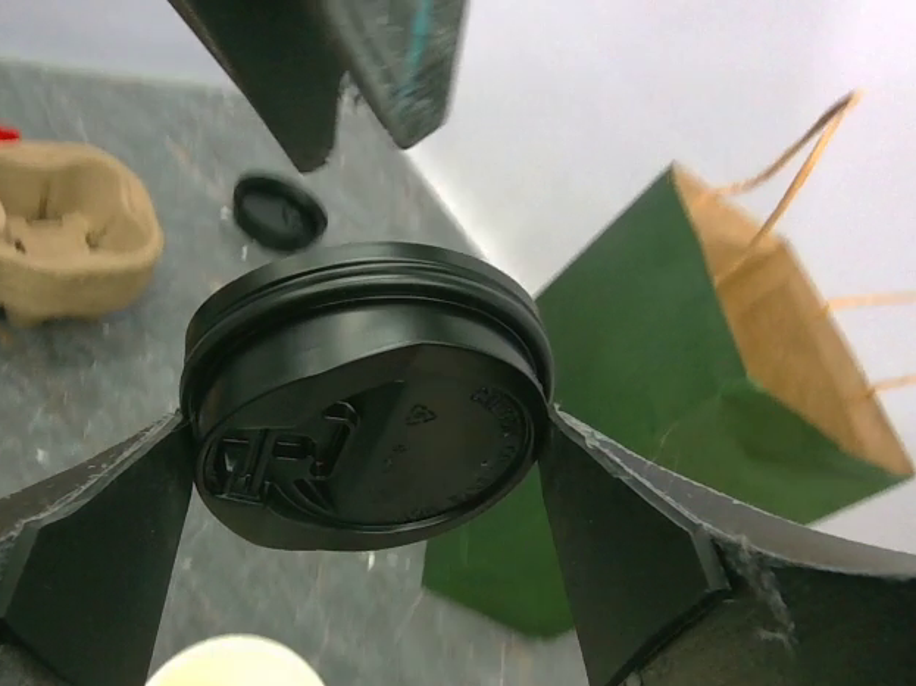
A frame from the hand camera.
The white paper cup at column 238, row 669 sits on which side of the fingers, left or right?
Left, judging by the image.

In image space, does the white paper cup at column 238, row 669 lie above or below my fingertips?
The white paper cup at column 238, row 669 appears below the fingertips in the frame.

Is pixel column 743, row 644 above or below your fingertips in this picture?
Pixel column 743, row 644 appears below the fingertips in the picture.

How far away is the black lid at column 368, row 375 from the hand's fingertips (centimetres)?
It measures 3.8 centimetres.

